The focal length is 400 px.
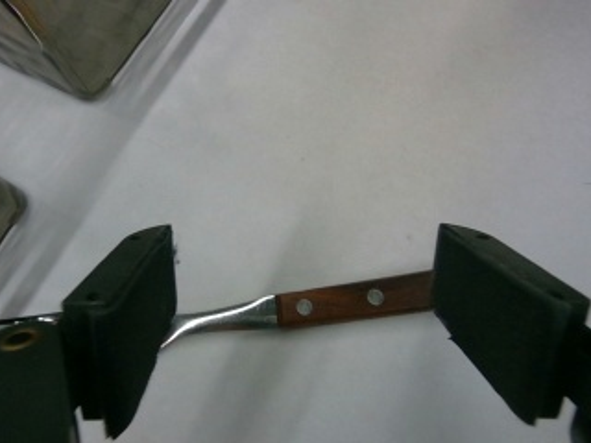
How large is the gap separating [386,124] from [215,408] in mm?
139

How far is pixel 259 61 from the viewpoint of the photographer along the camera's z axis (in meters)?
0.194

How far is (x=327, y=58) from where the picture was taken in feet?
0.641

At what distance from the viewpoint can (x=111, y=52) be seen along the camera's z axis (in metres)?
0.177

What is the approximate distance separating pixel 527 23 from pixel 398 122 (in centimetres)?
9.0

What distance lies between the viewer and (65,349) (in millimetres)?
60

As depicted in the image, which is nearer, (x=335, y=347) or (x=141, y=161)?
(x=335, y=347)

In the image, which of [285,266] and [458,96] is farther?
[458,96]

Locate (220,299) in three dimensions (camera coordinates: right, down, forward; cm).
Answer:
(-3.0, 3.1, 15.7)

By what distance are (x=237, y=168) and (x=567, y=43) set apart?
173 millimetres

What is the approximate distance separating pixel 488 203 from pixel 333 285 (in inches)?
2.97

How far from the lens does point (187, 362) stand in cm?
14.9

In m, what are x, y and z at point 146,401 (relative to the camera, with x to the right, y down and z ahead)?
(-0.055, 0.067, 0.145)

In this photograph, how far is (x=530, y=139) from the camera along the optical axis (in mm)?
184

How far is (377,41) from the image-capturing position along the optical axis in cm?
19.9

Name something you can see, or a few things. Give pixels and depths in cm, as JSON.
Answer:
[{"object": "fork", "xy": [325, 303], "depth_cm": 14.9}]

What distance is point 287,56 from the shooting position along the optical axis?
0.195 metres
